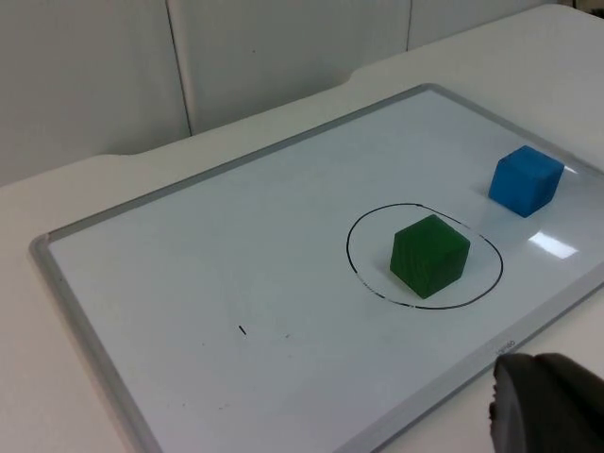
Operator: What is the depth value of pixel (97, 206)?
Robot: about 0.652 m
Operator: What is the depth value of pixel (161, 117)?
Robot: about 0.756 m
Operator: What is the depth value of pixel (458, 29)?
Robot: about 0.991 m
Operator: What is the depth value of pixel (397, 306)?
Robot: about 0.523 m
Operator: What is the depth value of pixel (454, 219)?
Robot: about 0.614 m
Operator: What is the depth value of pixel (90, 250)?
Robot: about 0.592 m
